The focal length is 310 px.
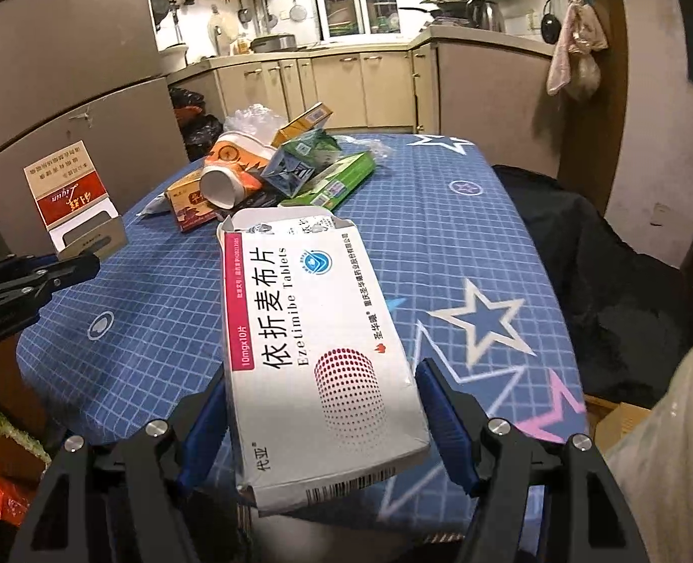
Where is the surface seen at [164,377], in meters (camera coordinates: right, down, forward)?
(-0.124, 0.065, 0.178)

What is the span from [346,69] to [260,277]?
101.55 inches

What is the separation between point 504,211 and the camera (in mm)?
291

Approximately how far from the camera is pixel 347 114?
2331mm

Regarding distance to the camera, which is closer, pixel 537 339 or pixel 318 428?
pixel 318 428

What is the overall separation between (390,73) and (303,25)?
3.330 ft

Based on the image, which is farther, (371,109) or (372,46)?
(371,109)

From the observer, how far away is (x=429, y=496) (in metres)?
0.116

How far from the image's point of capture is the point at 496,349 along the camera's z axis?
17.2 centimetres

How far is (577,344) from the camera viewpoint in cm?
59.5

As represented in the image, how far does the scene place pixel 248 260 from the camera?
0.371 ft

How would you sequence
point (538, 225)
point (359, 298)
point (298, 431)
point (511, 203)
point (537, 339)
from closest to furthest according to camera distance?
point (298, 431) → point (359, 298) → point (537, 339) → point (511, 203) → point (538, 225)

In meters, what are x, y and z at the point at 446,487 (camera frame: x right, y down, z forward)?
(0.049, 0.097, 0.118)

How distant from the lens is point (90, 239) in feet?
0.503

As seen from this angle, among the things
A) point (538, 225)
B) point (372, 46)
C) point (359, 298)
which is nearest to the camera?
point (359, 298)

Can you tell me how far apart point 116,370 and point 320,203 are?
0.243 m

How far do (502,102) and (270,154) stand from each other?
939 mm

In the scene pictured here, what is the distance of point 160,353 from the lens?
0.637 ft

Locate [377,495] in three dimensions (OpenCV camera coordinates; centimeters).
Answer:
(1.6, 10.0, 11.9)

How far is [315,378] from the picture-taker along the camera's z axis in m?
0.093

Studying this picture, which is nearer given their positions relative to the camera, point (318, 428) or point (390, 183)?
point (318, 428)

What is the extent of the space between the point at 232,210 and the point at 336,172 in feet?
0.414

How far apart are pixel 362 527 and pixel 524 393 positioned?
0.113m
